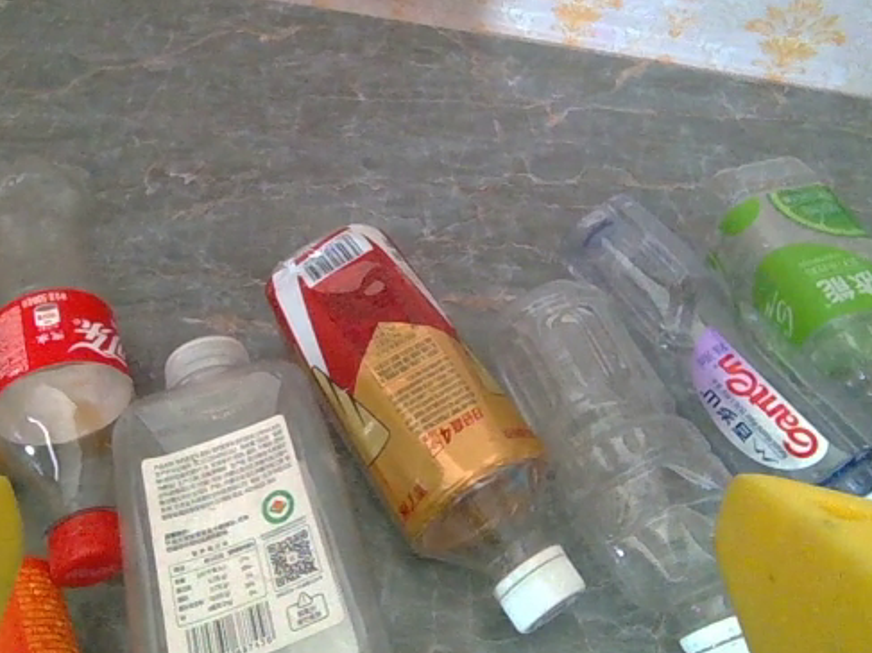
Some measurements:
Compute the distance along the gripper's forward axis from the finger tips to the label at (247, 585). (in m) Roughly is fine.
Around 0.10 metres.
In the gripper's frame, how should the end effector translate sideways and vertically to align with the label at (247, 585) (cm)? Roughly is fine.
4 centimetres to the left, 14 centimetres down.
